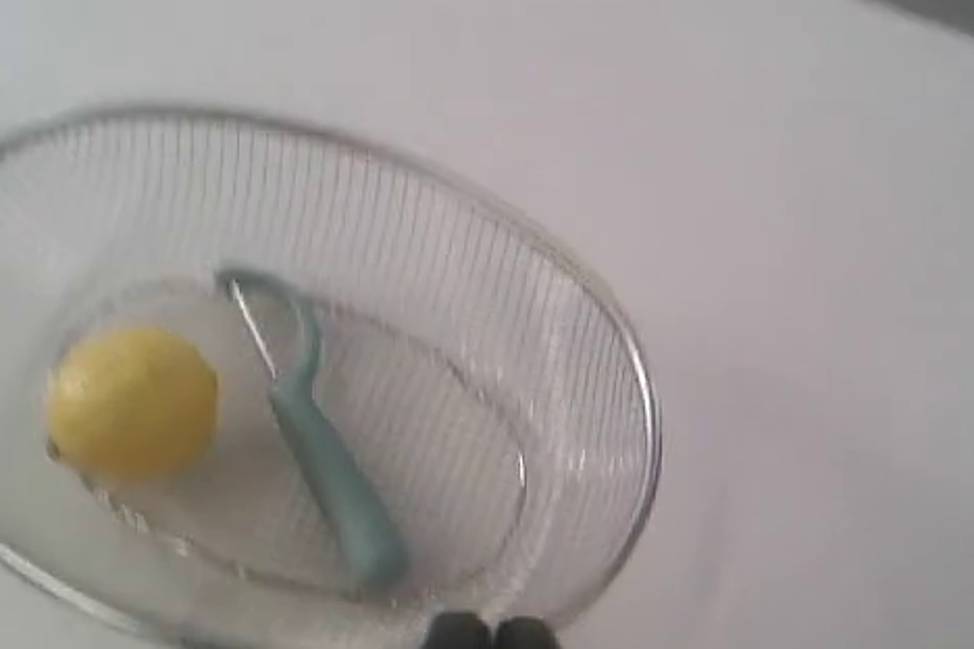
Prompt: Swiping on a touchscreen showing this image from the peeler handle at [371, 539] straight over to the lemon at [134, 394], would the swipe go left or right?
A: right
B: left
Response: B

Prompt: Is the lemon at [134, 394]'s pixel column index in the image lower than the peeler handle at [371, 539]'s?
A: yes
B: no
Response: A

